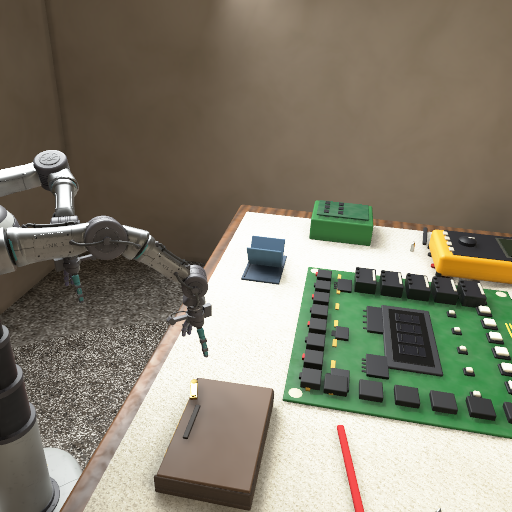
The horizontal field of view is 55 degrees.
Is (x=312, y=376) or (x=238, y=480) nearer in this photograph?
(x=238, y=480)

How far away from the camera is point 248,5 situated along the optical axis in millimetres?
2641

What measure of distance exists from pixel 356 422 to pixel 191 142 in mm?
2262

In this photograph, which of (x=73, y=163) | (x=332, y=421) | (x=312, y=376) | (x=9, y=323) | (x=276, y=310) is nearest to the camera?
(x=332, y=421)

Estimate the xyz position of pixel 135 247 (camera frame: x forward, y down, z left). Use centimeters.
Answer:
(102.4, -1.8, 25.3)

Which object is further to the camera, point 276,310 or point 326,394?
point 276,310

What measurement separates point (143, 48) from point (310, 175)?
4.036ft

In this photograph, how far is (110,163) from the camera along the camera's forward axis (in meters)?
3.215

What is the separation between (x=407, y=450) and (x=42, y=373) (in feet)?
6.122

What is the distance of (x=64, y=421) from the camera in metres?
2.108

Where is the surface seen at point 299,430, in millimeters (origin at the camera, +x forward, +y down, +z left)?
(1156, 413, -103)

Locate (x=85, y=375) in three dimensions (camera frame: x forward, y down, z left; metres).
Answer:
(2.367, 0.579, 0.826)

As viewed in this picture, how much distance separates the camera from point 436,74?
262.2 cm

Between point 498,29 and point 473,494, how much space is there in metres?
2.331

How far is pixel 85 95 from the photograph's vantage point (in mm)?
3038

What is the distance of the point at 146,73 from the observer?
2.907m

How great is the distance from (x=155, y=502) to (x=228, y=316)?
2.186ft

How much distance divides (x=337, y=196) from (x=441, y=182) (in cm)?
60.9

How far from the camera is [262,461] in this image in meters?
1.074

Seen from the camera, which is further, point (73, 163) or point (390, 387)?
point (73, 163)

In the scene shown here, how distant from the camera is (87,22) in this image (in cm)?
283.7

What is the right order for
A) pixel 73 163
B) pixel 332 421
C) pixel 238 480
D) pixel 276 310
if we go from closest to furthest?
1. pixel 238 480
2. pixel 332 421
3. pixel 276 310
4. pixel 73 163

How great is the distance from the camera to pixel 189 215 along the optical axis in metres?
3.280
